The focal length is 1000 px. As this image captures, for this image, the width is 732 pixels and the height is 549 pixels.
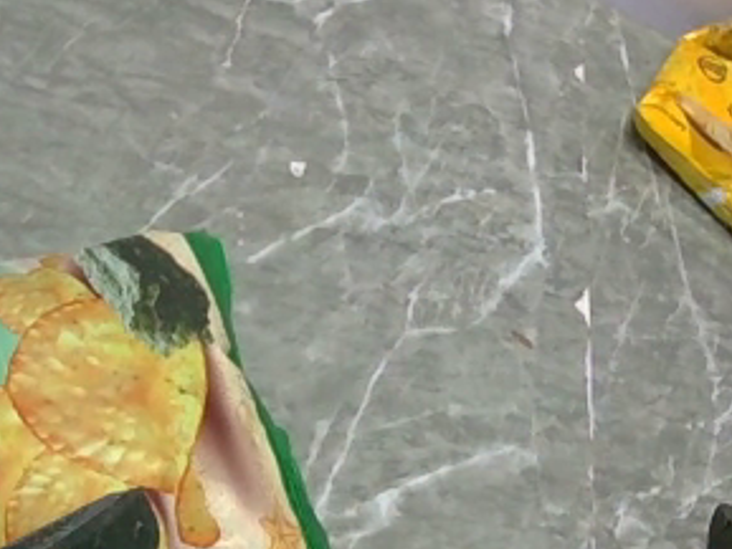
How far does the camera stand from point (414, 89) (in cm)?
59.4

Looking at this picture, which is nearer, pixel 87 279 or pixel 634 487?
pixel 87 279

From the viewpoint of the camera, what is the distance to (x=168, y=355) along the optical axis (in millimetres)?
334

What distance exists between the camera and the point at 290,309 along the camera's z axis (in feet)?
1.545

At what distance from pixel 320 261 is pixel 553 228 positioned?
0.527 feet

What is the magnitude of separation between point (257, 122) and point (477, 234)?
13.1cm

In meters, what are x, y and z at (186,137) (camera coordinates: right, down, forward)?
(-0.085, -0.064, 0.500)

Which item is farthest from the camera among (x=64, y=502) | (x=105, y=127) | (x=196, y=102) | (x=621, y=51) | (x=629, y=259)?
(x=621, y=51)

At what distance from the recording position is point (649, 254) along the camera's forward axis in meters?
0.610

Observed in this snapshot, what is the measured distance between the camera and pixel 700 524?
1.665ft

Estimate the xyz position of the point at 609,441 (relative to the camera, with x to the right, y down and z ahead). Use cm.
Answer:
(12.9, 8.8, 51.1)

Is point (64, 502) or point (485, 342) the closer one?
point (64, 502)

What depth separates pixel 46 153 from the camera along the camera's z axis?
46.1cm

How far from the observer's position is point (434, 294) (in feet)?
1.688

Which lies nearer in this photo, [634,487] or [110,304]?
[110,304]

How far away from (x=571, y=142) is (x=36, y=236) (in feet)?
1.118

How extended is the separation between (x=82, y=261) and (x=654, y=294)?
362 millimetres

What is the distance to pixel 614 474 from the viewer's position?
501 millimetres

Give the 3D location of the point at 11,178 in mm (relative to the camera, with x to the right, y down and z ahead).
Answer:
(-150, -40, 447)

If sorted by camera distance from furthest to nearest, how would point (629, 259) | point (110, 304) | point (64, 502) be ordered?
point (629, 259), point (110, 304), point (64, 502)

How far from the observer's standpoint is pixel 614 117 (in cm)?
66.9

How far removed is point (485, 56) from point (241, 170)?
0.211 m

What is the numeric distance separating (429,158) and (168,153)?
0.150 m
